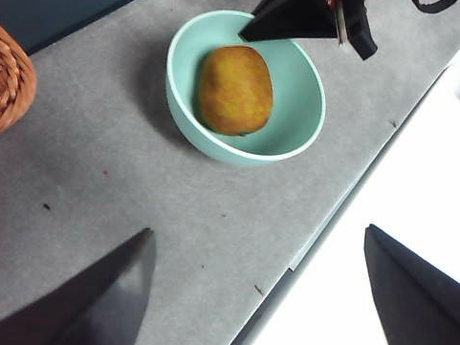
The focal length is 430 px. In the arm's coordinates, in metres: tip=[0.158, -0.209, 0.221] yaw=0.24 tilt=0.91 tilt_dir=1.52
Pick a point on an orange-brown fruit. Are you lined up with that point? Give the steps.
Orange-brown fruit: at (234, 88)
Going straight down, the gripper lands at: (161, 316)
Offset right in the image ≈ 0.030 m
Offset up in the image ≈ 0.150 m
Image right, in the arm's axes = (cos(yaw), sin(yaw)) = (cos(0.24), sin(0.24)) = (0.971, 0.238)
Image up, in the arm's axes = (-sin(yaw), cos(yaw)) = (-0.238, 0.971)
Move = offset right * image right + offset up * image up = 0.030 * (0.971, 0.238) + 0.150 * (-0.238, 0.971) = (-0.007, 0.153) m
New position = tip + move = (0.158, -0.209) + (-0.007, 0.153) = (0.151, -0.056) m
Length of the move = sqrt((-0.007)^2 + 0.153^2) = 0.153 m
Lined up (within 0.02 m)? 0.153 >= 0.02, so no
